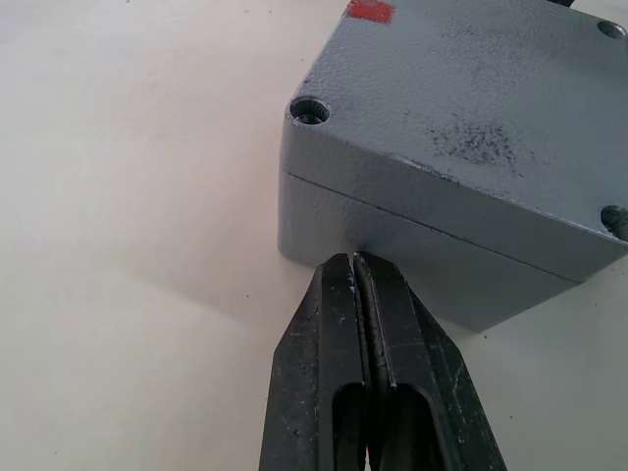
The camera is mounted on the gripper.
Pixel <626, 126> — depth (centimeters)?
8.3
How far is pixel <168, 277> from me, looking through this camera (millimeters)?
118
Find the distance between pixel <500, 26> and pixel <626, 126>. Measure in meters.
0.039
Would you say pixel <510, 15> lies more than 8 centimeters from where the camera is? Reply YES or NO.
YES
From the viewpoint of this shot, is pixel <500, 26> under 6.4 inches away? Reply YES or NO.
YES
